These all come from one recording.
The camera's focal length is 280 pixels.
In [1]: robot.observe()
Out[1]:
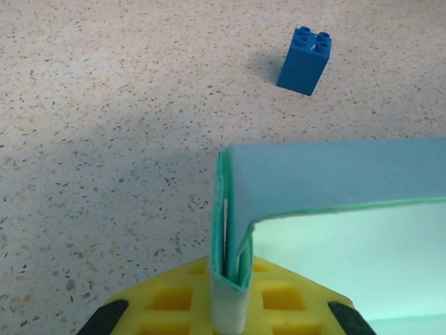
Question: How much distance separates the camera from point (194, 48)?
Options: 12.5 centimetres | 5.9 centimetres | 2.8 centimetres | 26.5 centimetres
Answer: 26.5 centimetres

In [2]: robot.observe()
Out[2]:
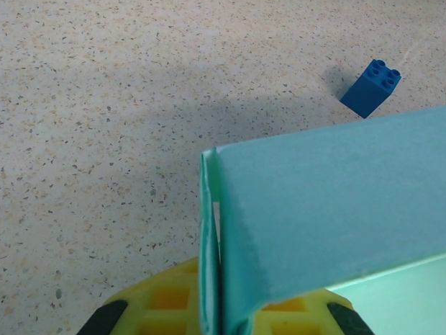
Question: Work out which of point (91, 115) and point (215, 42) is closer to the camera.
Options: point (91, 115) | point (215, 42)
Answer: point (91, 115)

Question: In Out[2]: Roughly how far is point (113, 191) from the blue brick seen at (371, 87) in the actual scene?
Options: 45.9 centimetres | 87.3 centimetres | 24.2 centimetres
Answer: 24.2 centimetres

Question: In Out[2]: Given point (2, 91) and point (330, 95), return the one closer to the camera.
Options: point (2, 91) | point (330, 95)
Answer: point (2, 91)

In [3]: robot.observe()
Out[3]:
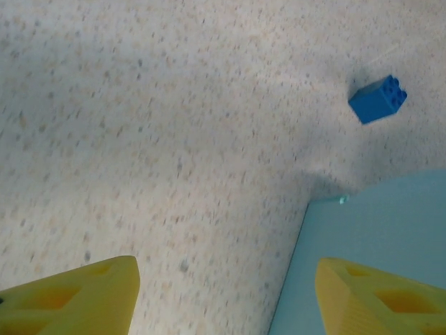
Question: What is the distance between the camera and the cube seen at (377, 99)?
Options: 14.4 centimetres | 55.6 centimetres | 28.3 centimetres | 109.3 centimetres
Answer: 28.3 centimetres

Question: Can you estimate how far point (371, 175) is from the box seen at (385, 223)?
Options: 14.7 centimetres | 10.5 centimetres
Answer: 14.7 centimetres

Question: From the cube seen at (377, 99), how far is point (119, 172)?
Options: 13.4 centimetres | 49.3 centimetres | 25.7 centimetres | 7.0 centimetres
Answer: 25.7 centimetres

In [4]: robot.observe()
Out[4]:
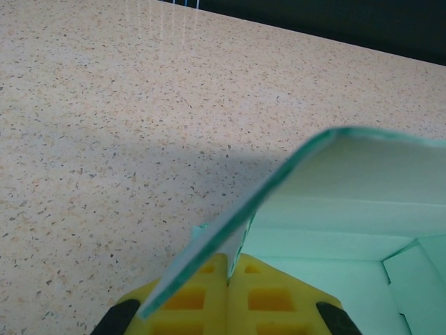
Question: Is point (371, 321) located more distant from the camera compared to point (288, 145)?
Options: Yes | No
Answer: No

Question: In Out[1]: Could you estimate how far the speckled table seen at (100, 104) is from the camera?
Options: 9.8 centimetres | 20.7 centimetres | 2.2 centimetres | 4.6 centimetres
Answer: 20.7 centimetres

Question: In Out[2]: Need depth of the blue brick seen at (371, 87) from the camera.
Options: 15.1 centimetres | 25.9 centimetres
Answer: 25.9 centimetres

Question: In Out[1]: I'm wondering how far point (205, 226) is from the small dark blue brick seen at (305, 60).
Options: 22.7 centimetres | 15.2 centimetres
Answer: 15.2 centimetres

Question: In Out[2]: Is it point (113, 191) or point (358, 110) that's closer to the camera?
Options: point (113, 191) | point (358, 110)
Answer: point (113, 191)

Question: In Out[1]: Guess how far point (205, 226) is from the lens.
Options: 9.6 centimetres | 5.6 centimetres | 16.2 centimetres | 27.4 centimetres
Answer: 16.2 centimetres

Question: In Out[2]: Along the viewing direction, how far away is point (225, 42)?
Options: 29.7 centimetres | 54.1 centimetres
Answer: 29.7 centimetres

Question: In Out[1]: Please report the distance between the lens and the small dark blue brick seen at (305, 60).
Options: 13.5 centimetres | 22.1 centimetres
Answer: 22.1 centimetres

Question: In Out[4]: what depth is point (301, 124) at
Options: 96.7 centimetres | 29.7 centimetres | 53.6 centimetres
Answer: 29.7 centimetres

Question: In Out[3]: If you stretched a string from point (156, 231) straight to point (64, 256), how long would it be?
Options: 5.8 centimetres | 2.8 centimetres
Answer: 5.8 centimetres

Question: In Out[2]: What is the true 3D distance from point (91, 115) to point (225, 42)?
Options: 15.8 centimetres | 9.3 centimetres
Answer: 15.8 centimetres

